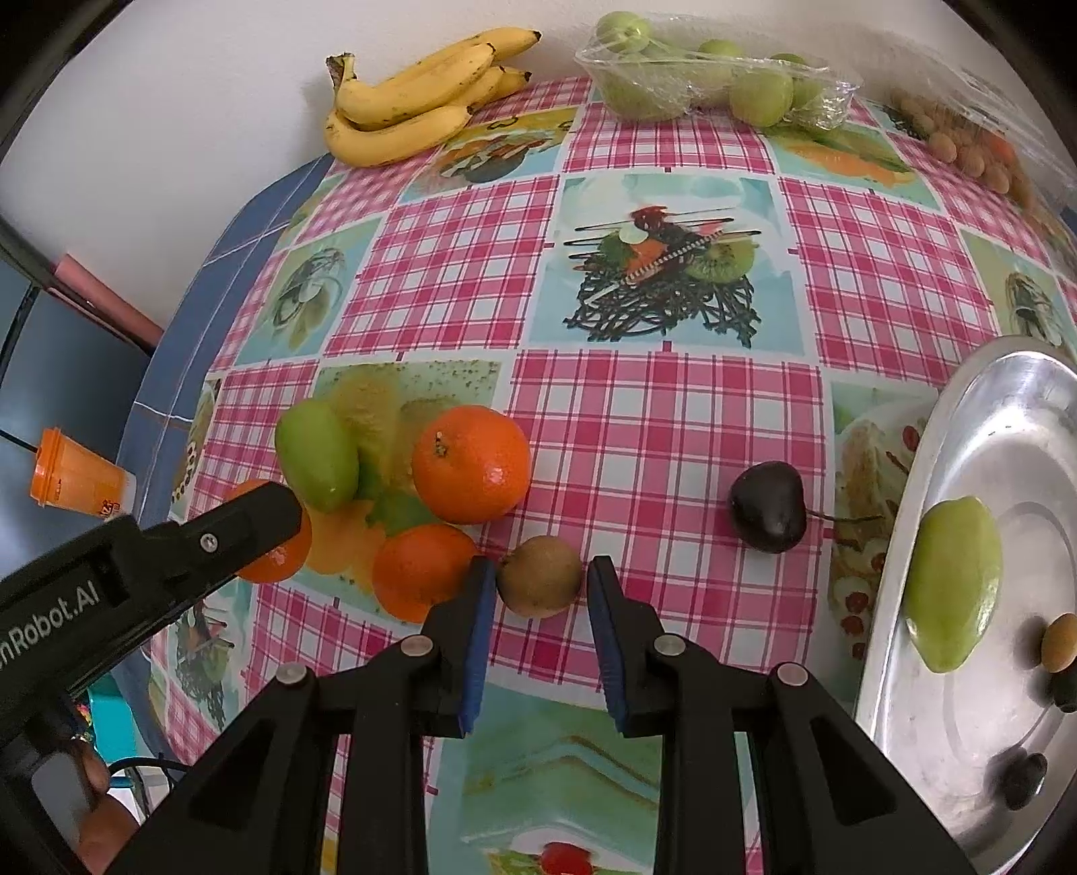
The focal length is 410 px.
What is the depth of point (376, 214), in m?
0.245
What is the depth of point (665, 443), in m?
0.138
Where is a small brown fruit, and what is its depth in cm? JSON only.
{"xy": [540, 578], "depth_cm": 11.9}
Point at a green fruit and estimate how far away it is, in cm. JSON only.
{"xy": [311, 439], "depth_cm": 15.2}
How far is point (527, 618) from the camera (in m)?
0.134
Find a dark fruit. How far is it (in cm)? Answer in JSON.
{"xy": [768, 509], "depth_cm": 10.3}
